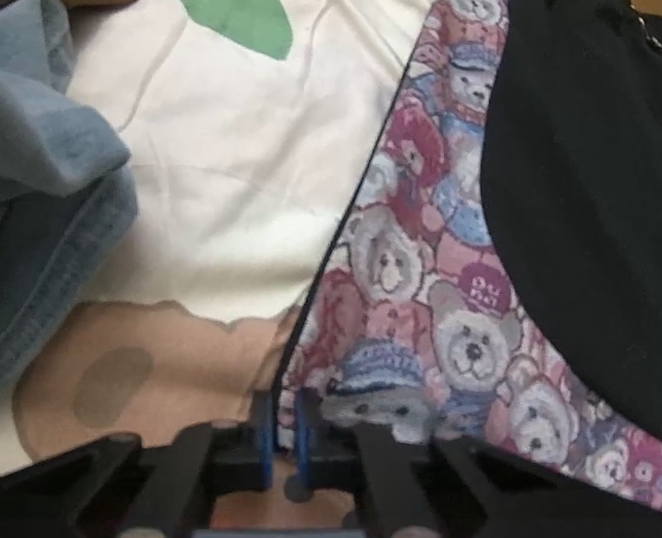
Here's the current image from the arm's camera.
A string stretched from pixel 441,189 to pixel 368,299 would measure 63 mm.
In this image, the depth of pixel 288,251 is roughly 163 mm.
Straight-line distance, pixel 479,279 to pixel 115,325: 141 mm.
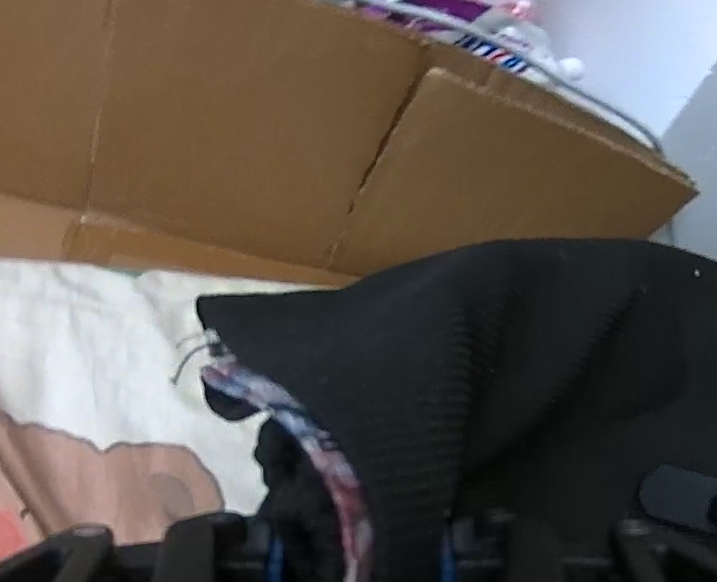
A string stretched from pixel 416,41 to pixel 140,489 would measure 323 mm.
In this image, the depth of pixel 412,49 is roughly 383 mm.
Straight-line distance, pixel 199,501 to pixel 630,4: 511 mm.
